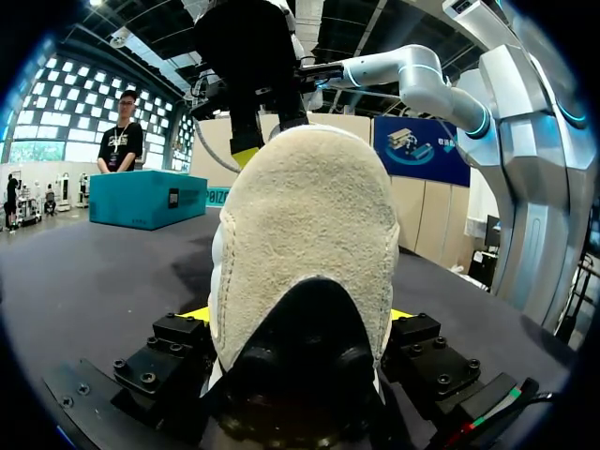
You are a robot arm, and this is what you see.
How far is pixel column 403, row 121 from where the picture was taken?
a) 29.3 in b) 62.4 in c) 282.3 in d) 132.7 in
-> b) 62.4 in
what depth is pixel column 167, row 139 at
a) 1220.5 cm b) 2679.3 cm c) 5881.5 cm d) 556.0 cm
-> d) 556.0 cm
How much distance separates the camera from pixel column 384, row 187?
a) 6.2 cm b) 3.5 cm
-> a) 6.2 cm
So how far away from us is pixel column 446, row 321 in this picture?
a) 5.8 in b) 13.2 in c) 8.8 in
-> a) 5.8 in
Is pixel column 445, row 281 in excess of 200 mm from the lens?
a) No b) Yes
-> b) Yes
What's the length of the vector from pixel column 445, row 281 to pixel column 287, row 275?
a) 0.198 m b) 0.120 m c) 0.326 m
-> c) 0.326 m
